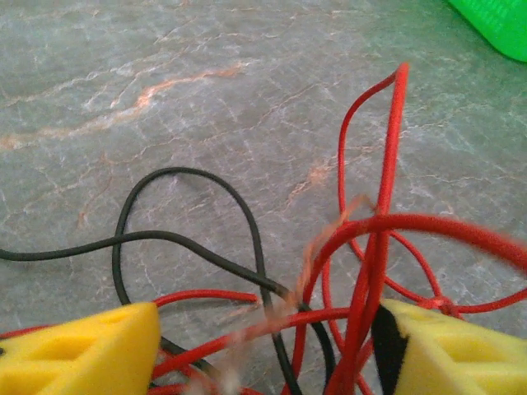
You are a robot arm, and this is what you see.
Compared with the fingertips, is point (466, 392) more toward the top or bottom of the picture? Bottom.
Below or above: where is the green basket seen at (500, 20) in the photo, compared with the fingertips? Above.
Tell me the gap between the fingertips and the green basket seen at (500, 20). 38.8 cm.
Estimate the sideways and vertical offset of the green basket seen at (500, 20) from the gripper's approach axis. Right 23.2 cm, up 9.2 cm.
